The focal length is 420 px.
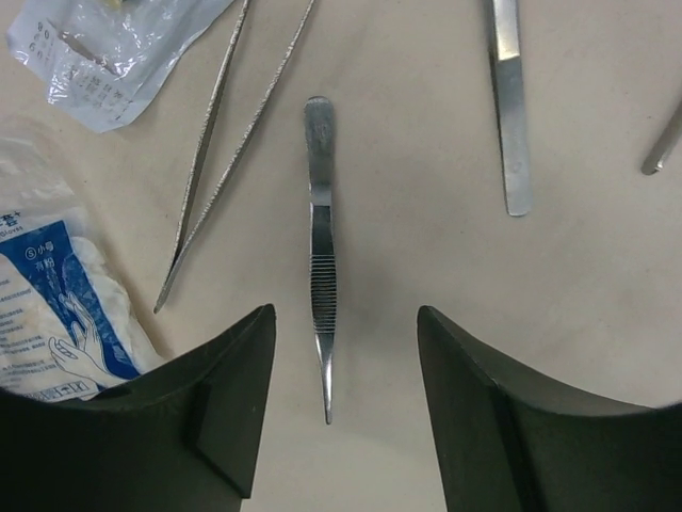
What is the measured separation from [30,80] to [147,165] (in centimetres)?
4.9

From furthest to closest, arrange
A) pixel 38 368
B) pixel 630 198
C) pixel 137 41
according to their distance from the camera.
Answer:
pixel 38 368 > pixel 630 198 > pixel 137 41

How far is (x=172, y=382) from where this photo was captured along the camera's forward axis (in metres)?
0.079

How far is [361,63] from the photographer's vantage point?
150mm

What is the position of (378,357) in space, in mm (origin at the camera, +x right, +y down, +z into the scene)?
(14, 44, 195)

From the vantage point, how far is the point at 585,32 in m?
0.145

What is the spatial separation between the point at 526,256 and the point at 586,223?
1.05 inches

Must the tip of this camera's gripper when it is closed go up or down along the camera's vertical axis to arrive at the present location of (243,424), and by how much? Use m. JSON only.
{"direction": "down", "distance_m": 0.021}

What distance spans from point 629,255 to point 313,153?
138 millimetres

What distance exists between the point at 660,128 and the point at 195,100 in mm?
175

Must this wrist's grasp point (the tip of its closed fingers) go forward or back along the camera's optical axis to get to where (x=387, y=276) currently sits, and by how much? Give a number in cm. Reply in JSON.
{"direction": "forward", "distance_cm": 3.0}

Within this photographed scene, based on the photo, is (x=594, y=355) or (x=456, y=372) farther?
(x=594, y=355)

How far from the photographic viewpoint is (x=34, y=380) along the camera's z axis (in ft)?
0.638

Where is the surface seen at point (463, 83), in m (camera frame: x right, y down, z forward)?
(0.041, -0.065, 0.152)

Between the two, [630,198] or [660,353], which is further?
[660,353]

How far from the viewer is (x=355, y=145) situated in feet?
0.525

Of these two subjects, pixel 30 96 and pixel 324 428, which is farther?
pixel 324 428

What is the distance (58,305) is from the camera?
0.176 meters

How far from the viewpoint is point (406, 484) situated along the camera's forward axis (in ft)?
0.731

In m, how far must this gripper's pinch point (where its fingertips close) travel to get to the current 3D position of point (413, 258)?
0.044

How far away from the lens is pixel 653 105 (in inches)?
6.03

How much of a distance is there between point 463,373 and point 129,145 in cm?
14.8

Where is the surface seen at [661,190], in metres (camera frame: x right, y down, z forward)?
(0.124, -0.029, 0.165)

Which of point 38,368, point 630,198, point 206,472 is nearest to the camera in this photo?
point 206,472

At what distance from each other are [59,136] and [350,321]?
138 mm

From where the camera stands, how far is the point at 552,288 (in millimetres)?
181

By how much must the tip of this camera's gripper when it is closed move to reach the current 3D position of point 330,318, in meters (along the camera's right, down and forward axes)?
(-0.007, 0.007, 0.036)
